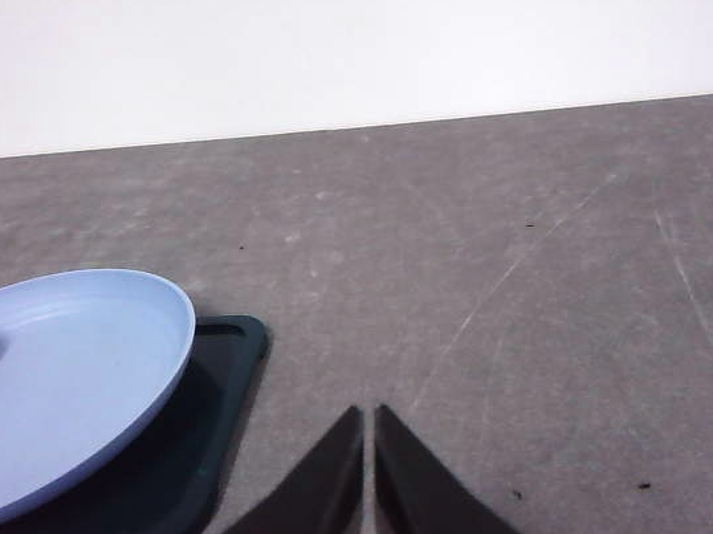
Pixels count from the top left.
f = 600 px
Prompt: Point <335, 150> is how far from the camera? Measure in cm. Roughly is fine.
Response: 65 cm

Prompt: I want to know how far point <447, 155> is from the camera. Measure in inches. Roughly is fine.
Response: 24 in

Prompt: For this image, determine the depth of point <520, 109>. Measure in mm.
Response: 689 mm

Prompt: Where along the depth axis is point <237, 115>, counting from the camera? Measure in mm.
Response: 705 mm

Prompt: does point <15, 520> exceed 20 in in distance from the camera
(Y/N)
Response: N

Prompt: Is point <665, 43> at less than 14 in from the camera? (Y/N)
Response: N

